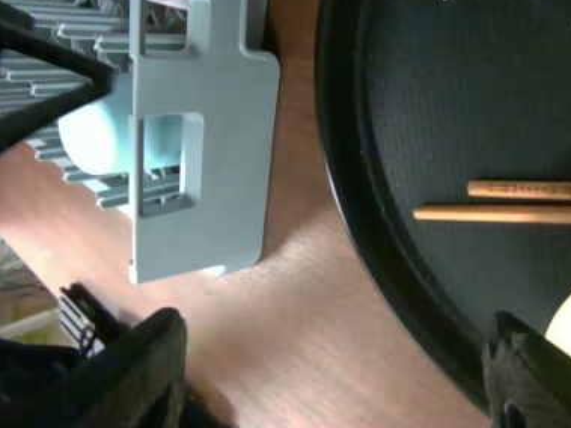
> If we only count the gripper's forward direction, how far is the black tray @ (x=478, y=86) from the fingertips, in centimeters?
16.4 centimeters from the fingertips.
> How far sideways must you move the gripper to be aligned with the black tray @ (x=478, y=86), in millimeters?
Close to 72 millimeters right.
